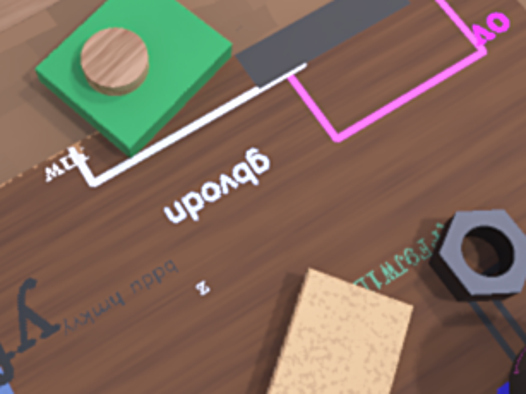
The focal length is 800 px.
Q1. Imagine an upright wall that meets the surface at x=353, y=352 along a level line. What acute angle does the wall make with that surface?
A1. around 90°

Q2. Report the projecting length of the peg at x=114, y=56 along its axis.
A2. around 0.9 cm

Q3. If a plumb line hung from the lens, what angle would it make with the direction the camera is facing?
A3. around 18°

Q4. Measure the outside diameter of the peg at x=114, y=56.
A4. around 2.8 cm

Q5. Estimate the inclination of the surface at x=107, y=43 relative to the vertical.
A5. around 90°

